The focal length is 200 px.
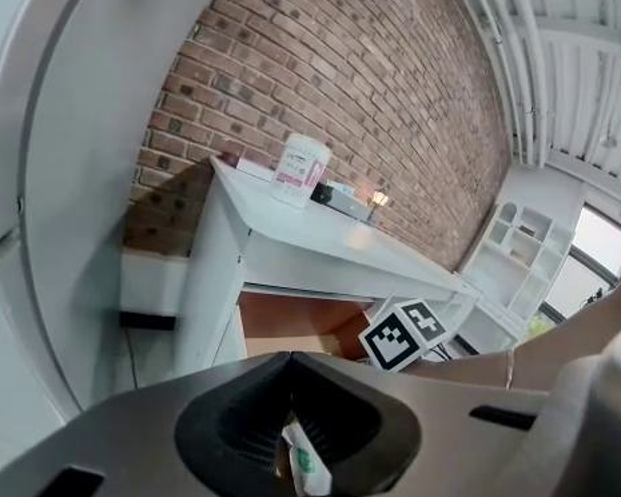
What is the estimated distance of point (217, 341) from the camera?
0.768ft

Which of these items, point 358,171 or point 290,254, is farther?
point 358,171

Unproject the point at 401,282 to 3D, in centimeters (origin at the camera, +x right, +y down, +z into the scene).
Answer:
(18.0, 6.6, 38.5)

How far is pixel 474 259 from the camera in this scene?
2.29m

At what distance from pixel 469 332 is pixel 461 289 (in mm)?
2668

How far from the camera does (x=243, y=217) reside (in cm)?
13.6

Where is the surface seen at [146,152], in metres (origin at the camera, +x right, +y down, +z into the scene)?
(-0.478, -0.293, 0.458)

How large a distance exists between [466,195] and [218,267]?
218.1cm

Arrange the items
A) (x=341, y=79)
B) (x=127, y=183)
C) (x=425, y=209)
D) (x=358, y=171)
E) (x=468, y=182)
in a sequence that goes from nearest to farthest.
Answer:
(x=127, y=183), (x=341, y=79), (x=358, y=171), (x=425, y=209), (x=468, y=182)

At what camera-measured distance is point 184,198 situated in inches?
22.99

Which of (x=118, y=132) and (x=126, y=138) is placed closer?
(x=118, y=132)

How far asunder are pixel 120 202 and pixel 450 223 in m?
2.22

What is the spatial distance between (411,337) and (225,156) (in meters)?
0.64

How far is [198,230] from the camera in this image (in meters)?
0.52

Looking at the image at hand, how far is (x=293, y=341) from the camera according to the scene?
0.38 meters

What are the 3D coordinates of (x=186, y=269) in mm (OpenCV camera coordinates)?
(-455, 75, 660)

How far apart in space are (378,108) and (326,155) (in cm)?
82.4

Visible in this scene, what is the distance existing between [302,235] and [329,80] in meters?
0.79

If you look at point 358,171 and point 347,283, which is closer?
point 347,283

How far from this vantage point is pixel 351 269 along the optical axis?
11.17 inches

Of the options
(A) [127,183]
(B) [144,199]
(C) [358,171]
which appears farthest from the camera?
(C) [358,171]

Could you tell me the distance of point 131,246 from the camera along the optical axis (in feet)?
1.79

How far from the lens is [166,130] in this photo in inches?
18.17
